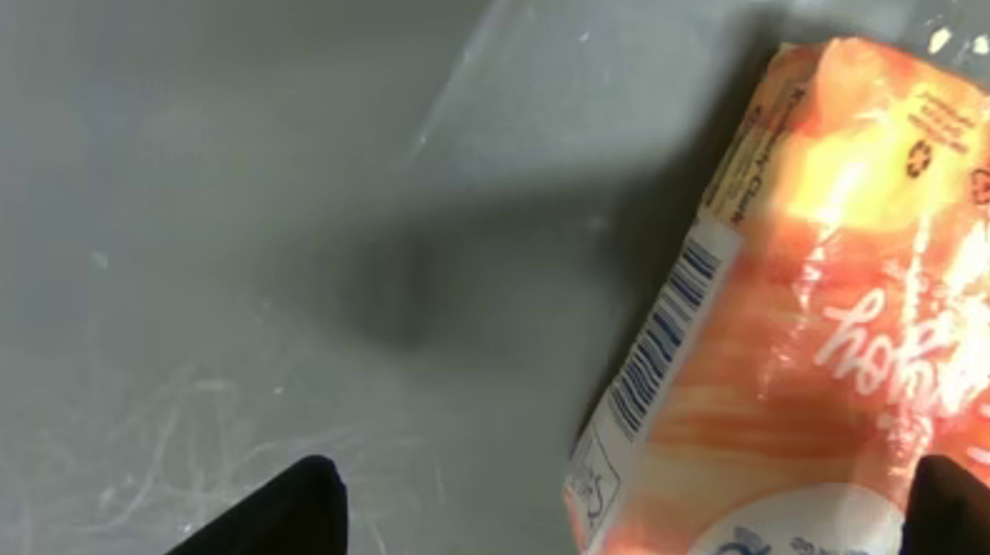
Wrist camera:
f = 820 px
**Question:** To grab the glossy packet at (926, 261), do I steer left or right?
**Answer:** Right

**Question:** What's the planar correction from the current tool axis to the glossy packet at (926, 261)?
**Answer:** Right: 0.037 m, up: 0.027 m

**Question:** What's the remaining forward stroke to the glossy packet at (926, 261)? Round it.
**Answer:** 1 centimetre

